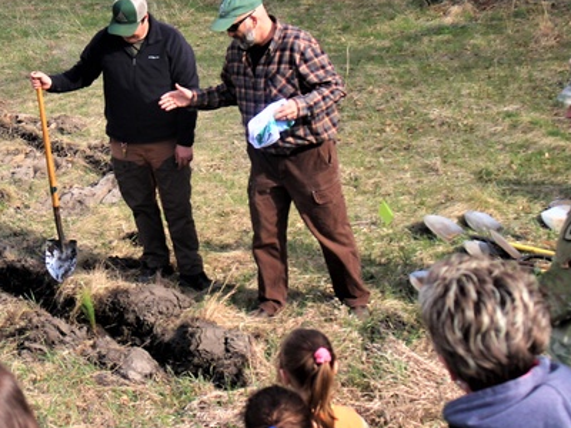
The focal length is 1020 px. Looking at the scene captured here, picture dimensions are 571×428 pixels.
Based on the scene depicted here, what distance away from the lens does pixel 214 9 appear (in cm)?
1511

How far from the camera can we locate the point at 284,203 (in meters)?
6.39

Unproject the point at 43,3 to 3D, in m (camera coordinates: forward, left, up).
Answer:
(16.27, 3.90, 3.40)

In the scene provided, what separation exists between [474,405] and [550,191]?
637 centimetres

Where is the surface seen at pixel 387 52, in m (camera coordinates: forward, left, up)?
(12.69, -1.21, 1.95)

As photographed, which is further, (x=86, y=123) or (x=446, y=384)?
(x=86, y=123)

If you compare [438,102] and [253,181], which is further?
[438,102]

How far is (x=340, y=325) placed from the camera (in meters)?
6.36

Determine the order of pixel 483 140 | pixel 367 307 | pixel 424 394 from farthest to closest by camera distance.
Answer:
pixel 483 140 > pixel 367 307 > pixel 424 394

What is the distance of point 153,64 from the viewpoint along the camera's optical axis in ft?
21.6

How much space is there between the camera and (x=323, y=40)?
13.3 metres

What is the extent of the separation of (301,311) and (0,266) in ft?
8.02

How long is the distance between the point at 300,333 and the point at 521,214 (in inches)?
186

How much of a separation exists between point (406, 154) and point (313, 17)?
5159mm

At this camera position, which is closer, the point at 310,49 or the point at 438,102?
the point at 310,49

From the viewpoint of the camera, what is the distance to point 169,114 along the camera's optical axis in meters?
6.69

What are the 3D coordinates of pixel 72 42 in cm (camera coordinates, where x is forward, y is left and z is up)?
(1406, 297, 240)

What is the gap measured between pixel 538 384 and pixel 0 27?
13845 millimetres

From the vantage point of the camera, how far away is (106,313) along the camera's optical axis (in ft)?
22.0

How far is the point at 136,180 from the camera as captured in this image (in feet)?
22.7

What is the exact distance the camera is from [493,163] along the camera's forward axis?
9.24 metres

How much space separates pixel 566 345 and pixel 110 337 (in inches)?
134

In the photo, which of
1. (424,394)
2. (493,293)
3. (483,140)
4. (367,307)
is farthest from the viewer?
(483,140)
